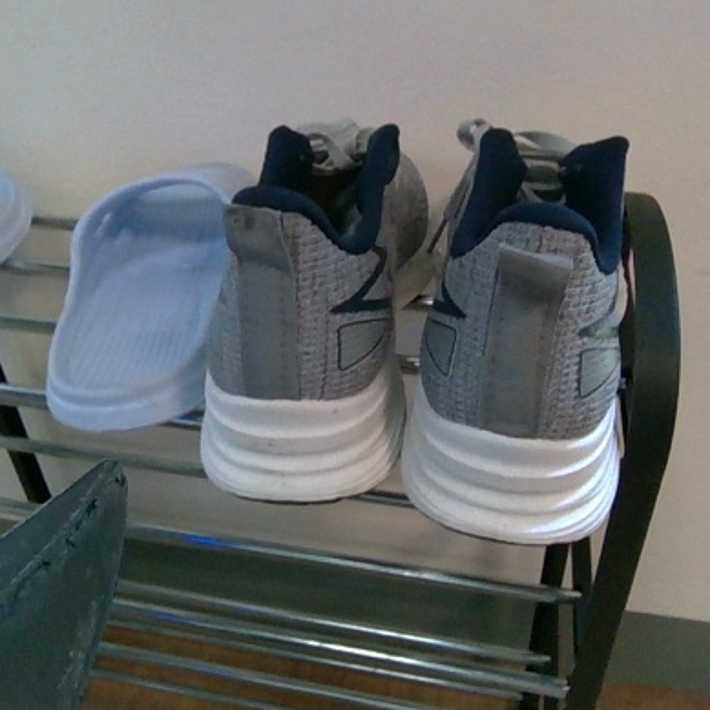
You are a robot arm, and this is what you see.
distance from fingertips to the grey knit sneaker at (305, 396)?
Distance from the claw tips to the grey knit sneaker at (305, 396) is estimated at 0.157 m.
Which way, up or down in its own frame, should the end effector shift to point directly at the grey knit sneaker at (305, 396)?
For pointing at the grey knit sneaker at (305, 396), the required vertical shift in the gripper's frame is down.
